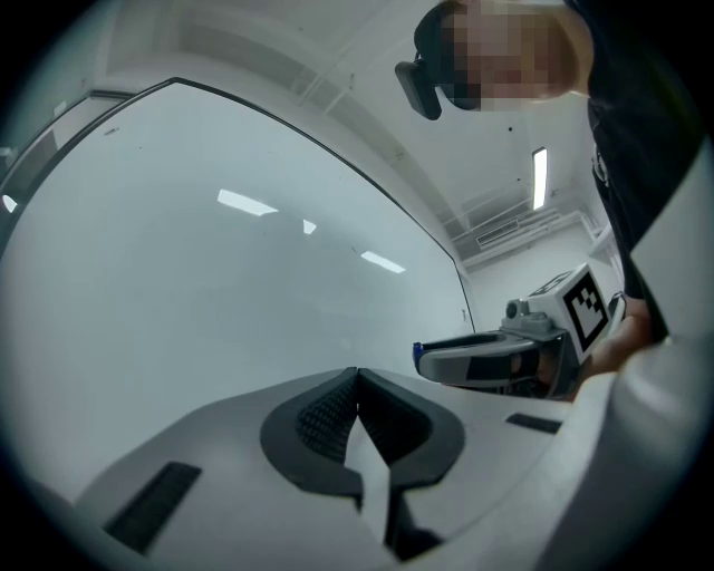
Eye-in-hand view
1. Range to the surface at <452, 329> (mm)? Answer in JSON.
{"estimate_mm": 477}
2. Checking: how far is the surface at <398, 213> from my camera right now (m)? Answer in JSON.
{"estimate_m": 0.464}
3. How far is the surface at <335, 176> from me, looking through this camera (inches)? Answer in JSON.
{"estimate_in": 11.5}
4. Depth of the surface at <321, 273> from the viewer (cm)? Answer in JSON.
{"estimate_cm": 19.6}
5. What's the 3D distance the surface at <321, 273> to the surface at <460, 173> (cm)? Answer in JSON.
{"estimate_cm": 292.8}
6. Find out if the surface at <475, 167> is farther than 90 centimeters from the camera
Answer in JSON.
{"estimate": true}
